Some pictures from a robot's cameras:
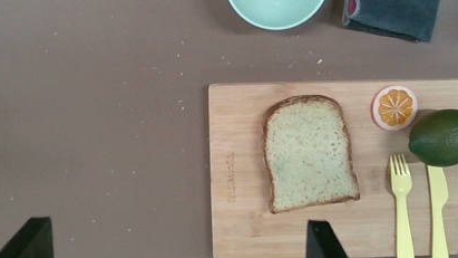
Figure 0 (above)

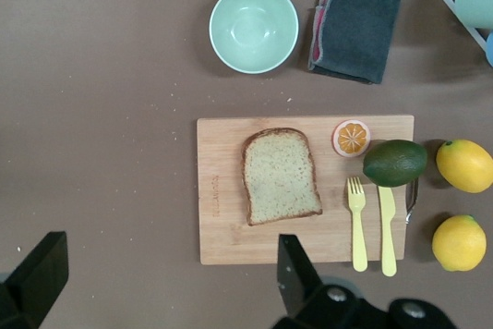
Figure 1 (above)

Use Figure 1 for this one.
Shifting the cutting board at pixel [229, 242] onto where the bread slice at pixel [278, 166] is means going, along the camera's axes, 6.8 cm to the right, 13.0 cm up and 4.6 cm back.
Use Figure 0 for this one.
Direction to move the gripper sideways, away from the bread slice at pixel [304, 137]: left.
